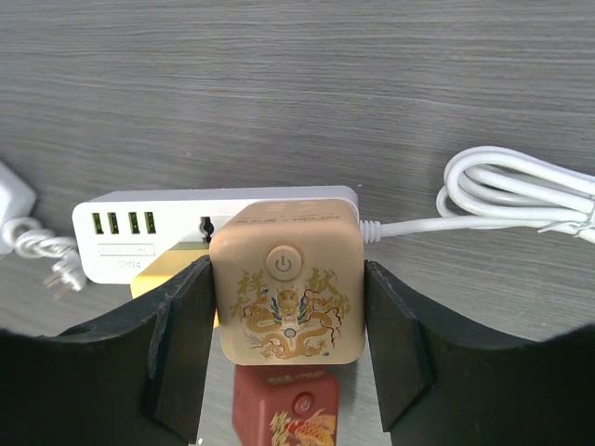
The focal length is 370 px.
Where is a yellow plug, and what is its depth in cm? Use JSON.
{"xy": [182, 255], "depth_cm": 17.6}
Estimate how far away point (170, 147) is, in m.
0.33
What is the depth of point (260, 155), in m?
0.30
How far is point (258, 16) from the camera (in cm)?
29.8
